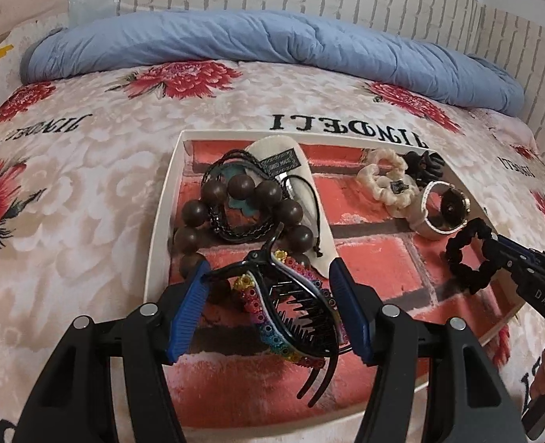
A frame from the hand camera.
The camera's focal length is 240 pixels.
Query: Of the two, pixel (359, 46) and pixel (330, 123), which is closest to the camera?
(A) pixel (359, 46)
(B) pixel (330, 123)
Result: (B) pixel (330, 123)
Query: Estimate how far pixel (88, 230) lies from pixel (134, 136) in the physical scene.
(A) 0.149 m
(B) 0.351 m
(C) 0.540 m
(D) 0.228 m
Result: (A) 0.149 m
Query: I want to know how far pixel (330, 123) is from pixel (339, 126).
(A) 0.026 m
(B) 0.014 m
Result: (B) 0.014 m
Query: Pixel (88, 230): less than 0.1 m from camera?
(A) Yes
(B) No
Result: (B) No
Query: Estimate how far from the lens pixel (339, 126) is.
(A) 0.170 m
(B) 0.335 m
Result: (B) 0.335 m
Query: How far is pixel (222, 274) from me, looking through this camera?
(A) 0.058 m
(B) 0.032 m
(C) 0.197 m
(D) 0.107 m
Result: (D) 0.107 m
